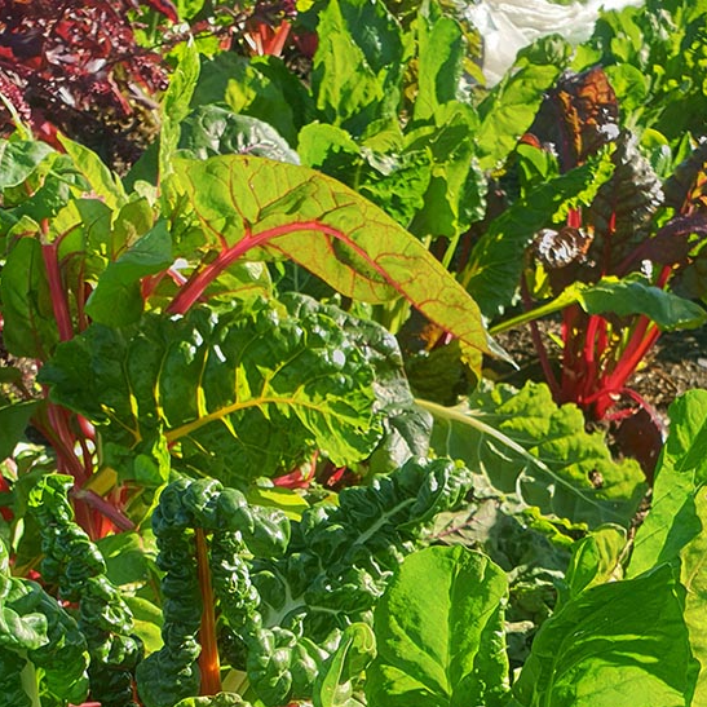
> Please report the distance between the lens and the orange chard stem @ x=207, y=622.
4.6 feet
> Now determine: the crinkled chard leaf @ x=220, y=394 or the shaded leaf @ x=441, y=675, which is farther from the camera?
the crinkled chard leaf
